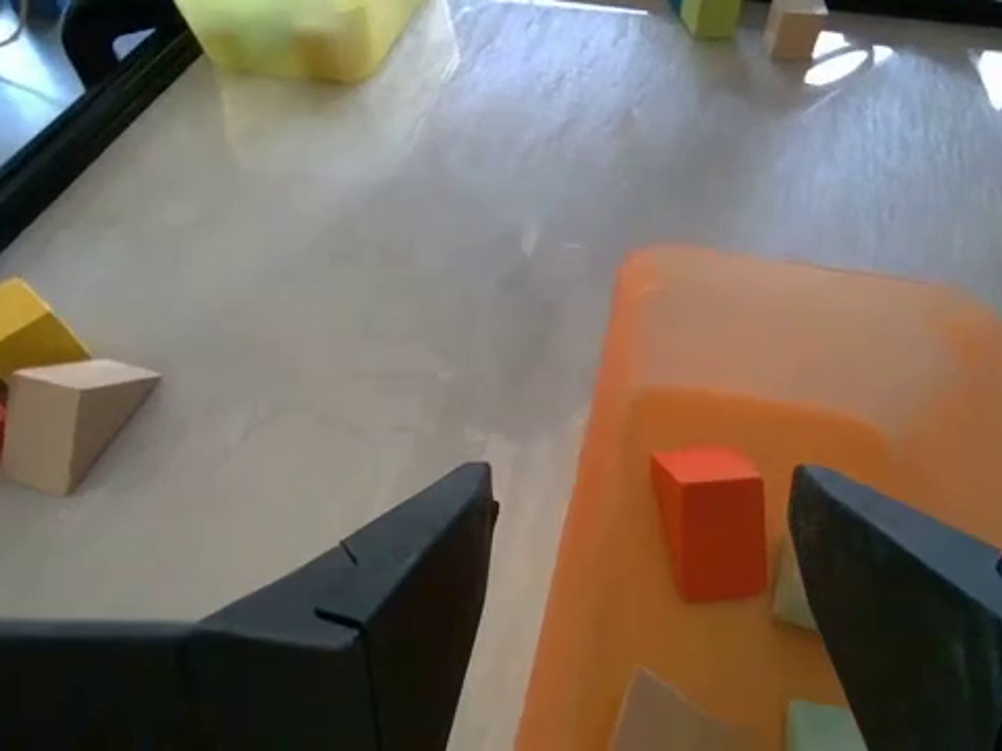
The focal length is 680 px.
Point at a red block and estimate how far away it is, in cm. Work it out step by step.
Location: (706, 476)
Edges: (703, 447), (724, 596)
Span in pixels = √((724 − 703)² + (596 − 447)²) = 150 px
Physical span ≈ 5.3 cm
Distance from the camera = focal length × physical span / span in pixels = 680 × 5.3 / 150 = 24.0 cm
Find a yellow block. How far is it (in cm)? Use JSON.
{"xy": [15, 334], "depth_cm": 25.8}
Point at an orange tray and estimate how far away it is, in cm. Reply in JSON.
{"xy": [737, 324], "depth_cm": 26.7}
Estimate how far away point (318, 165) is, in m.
0.368
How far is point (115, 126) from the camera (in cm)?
37.9
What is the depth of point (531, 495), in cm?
25.5
